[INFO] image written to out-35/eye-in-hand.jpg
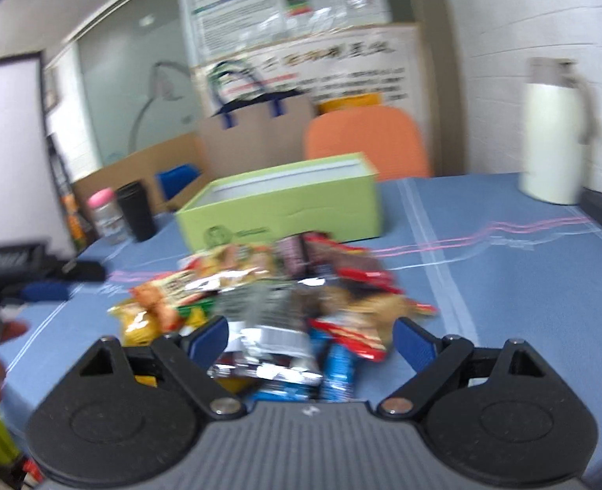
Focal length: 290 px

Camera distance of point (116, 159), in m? Around 1.418 metres.
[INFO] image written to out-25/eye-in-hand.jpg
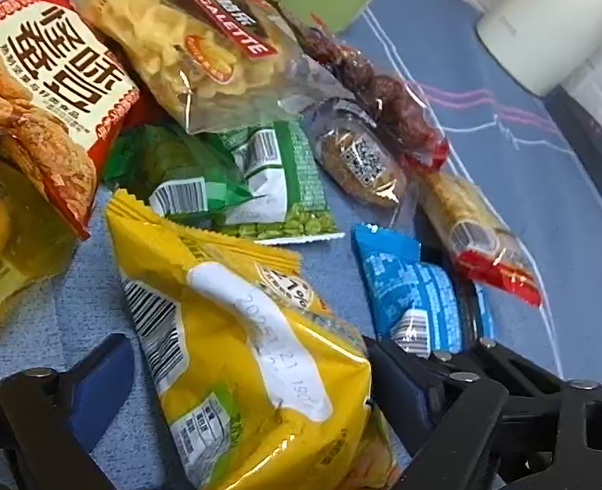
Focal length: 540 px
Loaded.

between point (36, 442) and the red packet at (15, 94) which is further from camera The red packet at (15, 94).
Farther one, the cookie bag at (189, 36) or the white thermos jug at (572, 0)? The white thermos jug.
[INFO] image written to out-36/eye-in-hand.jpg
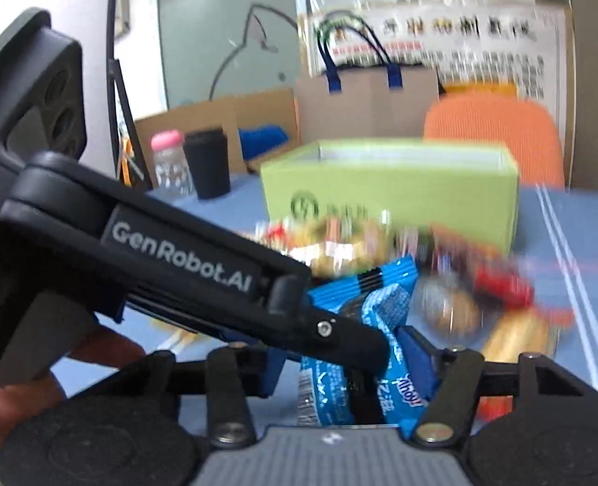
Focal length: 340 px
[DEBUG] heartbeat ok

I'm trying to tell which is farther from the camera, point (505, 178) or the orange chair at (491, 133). The orange chair at (491, 133).
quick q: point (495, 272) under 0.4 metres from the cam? Yep.
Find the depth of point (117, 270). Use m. Around 0.074 metres.
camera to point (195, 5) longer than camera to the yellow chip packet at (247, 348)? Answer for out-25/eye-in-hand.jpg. Yep.
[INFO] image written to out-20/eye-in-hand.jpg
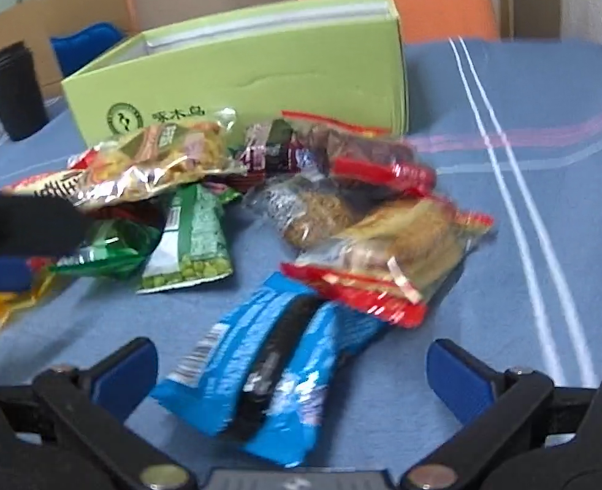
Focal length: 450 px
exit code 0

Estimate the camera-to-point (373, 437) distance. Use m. Around 0.152 metres.
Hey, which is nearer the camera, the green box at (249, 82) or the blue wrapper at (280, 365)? The blue wrapper.
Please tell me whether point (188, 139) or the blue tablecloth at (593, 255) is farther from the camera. Point (188, 139).
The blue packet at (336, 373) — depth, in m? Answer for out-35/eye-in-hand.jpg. Around 0.188 metres.
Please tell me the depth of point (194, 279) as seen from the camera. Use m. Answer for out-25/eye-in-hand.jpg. Around 0.129 metres.
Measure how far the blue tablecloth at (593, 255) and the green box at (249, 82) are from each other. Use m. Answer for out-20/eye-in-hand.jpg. Around 0.253 metres.
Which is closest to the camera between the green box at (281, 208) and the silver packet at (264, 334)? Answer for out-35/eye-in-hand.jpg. The silver packet.
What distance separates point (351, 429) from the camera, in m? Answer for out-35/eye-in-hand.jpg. Around 0.048 metres.
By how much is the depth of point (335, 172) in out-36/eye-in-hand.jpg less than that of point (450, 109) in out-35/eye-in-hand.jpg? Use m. 0.629 metres.
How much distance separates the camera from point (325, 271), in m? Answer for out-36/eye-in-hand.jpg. Around 0.262 metres.
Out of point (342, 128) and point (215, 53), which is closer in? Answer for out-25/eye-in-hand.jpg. Point (215, 53).
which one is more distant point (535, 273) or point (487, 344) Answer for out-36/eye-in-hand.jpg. Point (535, 273).
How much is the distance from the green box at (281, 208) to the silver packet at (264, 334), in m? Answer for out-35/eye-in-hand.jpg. Around 0.220 metres.
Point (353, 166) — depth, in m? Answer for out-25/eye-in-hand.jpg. Around 0.260 metres.
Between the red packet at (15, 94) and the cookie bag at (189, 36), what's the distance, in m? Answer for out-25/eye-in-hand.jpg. Around 0.072 metres.
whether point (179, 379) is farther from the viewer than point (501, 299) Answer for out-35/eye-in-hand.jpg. Nope.
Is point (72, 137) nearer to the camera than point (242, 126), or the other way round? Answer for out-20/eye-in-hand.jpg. Point (242, 126).
